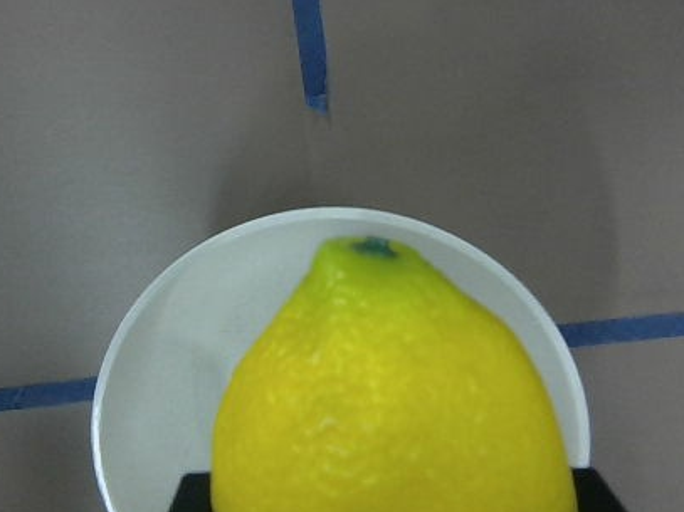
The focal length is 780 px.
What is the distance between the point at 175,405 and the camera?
28.0cm

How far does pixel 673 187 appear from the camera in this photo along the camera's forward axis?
28.9 centimetres

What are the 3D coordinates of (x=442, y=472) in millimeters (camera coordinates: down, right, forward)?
(33, 15, 121)

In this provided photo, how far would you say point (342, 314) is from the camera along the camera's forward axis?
134 millimetres

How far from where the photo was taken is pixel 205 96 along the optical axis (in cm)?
28.7

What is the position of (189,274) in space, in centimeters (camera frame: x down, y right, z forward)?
(0.6, -4.7, 24.1)

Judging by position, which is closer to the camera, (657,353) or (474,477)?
(474,477)

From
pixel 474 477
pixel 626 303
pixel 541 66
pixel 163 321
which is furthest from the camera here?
pixel 626 303

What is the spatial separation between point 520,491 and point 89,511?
259 mm

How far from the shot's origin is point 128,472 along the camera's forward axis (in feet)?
0.839

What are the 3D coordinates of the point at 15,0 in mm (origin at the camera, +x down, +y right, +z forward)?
(-94, -120, 282)

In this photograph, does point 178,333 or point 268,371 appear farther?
point 178,333

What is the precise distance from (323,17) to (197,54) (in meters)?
0.048

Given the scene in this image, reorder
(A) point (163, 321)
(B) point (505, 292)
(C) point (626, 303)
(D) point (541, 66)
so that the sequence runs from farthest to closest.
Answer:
(C) point (626, 303), (D) point (541, 66), (A) point (163, 321), (B) point (505, 292)

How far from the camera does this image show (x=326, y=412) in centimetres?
12.5

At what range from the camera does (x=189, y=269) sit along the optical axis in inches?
9.28

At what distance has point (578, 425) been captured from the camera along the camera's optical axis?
0.768ft

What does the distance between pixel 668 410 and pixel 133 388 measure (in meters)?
0.204

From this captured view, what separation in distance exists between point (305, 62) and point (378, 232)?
0.285 ft

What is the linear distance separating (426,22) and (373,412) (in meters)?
0.190

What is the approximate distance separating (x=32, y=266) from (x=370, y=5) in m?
0.165

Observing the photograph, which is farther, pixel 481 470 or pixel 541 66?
pixel 541 66

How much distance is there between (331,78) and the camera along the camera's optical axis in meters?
0.284
